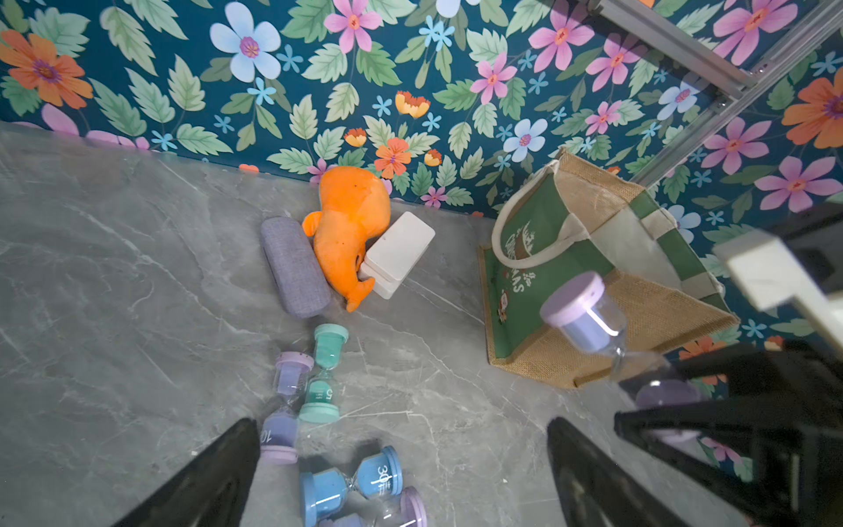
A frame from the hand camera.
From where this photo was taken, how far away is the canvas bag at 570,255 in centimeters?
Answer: about 36.3 centimetres
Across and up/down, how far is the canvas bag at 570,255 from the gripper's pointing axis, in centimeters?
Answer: 20.1 centimetres to the right; 6.7 centimetres down
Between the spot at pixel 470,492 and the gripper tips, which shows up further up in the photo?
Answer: the gripper tips
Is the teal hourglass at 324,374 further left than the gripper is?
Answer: yes
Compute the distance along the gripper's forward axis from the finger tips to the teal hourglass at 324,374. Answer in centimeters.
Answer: about 19.6 centimetres
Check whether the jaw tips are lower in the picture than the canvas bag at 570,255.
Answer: yes
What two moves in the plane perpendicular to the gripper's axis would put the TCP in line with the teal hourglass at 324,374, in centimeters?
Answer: 9.8 centimetres to the left; 18.0 centimetres down
